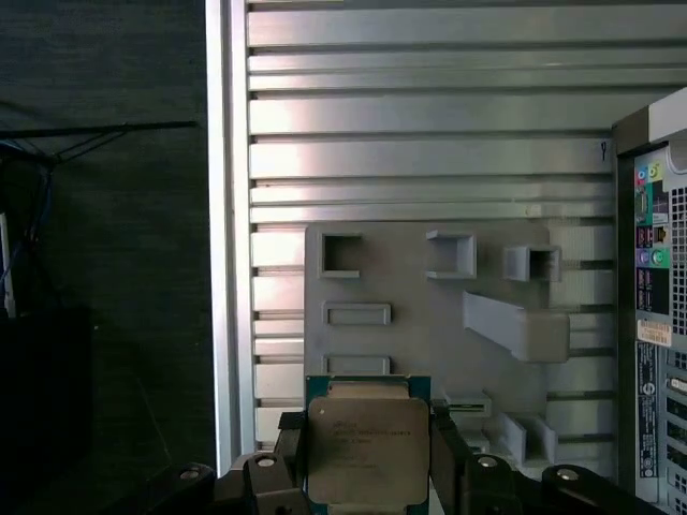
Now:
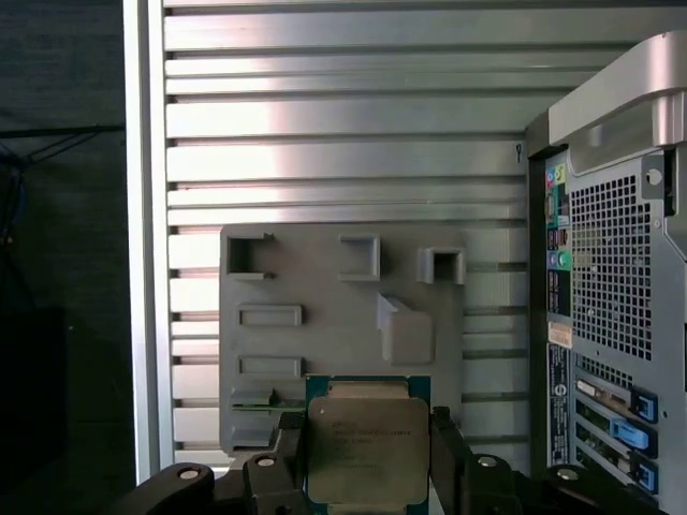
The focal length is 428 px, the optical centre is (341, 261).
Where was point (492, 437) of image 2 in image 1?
[574, 436]
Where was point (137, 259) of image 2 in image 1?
[220, 256]
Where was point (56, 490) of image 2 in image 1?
[82, 490]
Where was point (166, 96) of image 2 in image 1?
[249, 92]
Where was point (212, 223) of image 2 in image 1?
[294, 221]
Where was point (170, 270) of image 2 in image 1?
[252, 268]
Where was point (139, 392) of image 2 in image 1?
[220, 391]
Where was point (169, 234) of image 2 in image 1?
[251, 231]
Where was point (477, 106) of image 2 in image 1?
[562, 104]
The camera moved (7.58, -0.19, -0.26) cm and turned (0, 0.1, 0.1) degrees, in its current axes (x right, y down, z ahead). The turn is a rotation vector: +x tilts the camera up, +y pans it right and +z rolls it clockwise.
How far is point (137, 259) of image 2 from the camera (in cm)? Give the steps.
Same point in image 1: (220, 256)
Lens distortion: small
Without the rotation = (220, 256) rotated by (0, -0.1, -0.1) degrees = (219, 256)
Disparity in x = 219 - 137 = 82 px
Pixels from centre = 219 - 341 = -122 px
Depth = (focal length * move right - pixels from centre * move ahead) / disparity = (428 * 7.58 - (-122) * (-0.26)) / 82 = (3244.24 - 31.72) / 82 = 3212.52 / 82 = 39.2 cm
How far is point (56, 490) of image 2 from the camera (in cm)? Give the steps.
Same point in image 1: (82, 490)
Lens distortion: small
Without the rotation = (82, 490) rotated by (0, -0.1, -0.1) degrees = (81, 491)
Disparity in x = 81 - 56 = 25 px
Pixels from centre = 81 - 341 = -260 px
Depth = (focal length * move right - pixels from centre * move ahead) / disparity = (428 * 7.58 - (-260) * (-0.26)) / 25 = (3244.24 - 67.6) / 25 = 3176.64 / 25 = 127.1 cm
